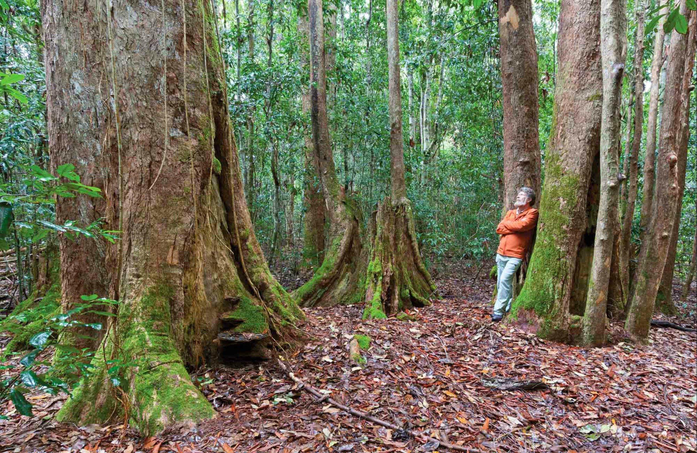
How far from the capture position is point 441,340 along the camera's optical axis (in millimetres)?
4734

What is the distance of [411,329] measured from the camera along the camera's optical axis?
5125 mm

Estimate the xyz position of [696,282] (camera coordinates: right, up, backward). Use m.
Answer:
(11.81, -1.90, -12.72)

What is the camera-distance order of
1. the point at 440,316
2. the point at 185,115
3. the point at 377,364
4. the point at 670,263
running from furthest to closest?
the point at 670,263, the point at 440,316, the point at 377,364, the point at 185,115

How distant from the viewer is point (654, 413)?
345 centimetres

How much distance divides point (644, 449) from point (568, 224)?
2.75m

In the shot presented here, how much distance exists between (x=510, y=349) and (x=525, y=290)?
3.36 ft

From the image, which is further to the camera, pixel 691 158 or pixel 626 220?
pixel 691 158

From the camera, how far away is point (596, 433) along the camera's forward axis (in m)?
3.03

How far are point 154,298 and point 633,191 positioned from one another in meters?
7.69

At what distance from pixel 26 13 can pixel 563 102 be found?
8093mm

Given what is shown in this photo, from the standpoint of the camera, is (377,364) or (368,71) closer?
(377,364)

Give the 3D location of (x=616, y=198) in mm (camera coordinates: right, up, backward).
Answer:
(3087, 320, -4309)

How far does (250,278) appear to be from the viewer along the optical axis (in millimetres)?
4047

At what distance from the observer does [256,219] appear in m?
10.8

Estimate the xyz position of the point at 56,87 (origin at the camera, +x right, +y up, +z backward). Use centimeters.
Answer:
(-274, 131, -352)

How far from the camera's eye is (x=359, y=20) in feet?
45.6

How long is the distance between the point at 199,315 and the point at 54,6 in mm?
3122

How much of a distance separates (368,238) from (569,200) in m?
3.26

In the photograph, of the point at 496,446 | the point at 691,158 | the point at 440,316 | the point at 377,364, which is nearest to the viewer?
the point at 496,446

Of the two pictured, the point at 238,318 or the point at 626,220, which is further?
the point at 626,220

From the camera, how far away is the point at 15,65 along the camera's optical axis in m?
6.02

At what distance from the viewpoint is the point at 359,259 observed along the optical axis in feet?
23.9
